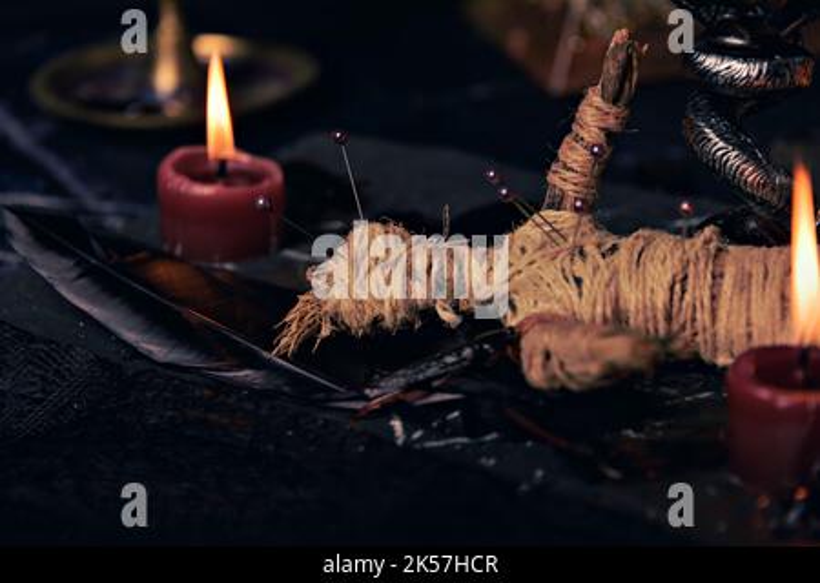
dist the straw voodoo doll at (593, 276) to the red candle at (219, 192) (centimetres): 13
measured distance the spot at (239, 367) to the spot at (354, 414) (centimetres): 4
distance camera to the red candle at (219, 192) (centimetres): 68
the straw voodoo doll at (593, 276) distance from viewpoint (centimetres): 61
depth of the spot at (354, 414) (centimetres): 61
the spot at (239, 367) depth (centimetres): 63
